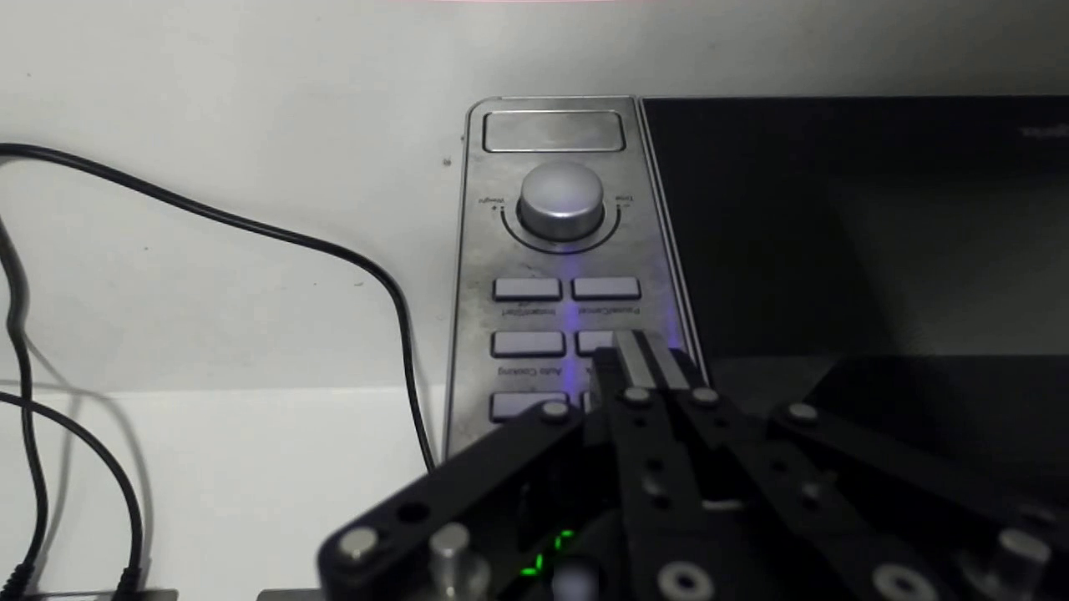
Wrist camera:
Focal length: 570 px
the round knob grasp width:
3 cm
